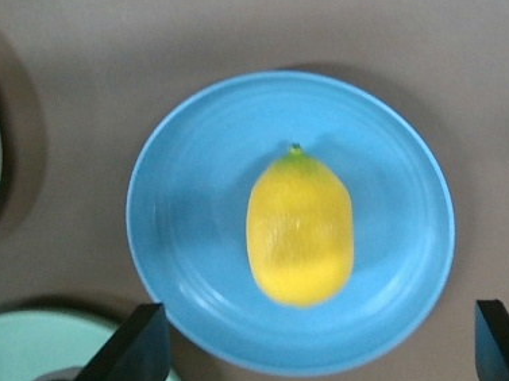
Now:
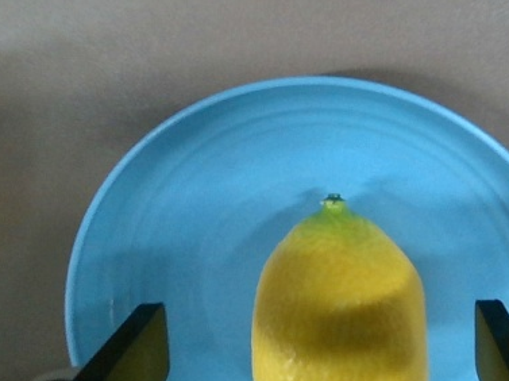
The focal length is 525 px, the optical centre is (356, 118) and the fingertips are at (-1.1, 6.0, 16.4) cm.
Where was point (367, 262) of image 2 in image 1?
[315, 185]
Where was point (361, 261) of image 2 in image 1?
[311, 184]
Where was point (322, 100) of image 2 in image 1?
[289, 85]
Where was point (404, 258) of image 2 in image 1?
[339, 182]
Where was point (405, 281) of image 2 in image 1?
[339, 197]
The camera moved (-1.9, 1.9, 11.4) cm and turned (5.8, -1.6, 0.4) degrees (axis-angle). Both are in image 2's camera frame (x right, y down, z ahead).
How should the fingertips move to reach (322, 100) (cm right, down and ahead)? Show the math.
Same point in image 1: (289, 85)
Lens distortion: small
Without the rotation = (289, 85) rotated by (-5.8, 1.6, -0.4) degrees = (304, 139)
Parallax in y = 139 - 100 = 39 px
Pixels from centre = 139 - 118 = 21 px
Depth = (focal length × move down - pixels from centre × move ahead) / parallax = (525 × 1.9 - 21 × 11.4) / 39 = (997.5 - 239.4) / 39 = 758.1 / 39 = 19.4 cm
Right of the camera = (x - centre x) × depth / focal length = (322 - 356) × 19.4 / 525 = -1.3 cm
Down from the camera = (y - centre y) × depth / focal length = (100 - 118) × 19.4 / 525 = -0.7 cm
Offset = (right, down, depth) - fingertips = (-1.3, -0.7, 19.4) - (-1.1, 6.0, 16.4) = (-0.2, -6.7, 3.0) cm
Would closing now pinch that exact spot? no
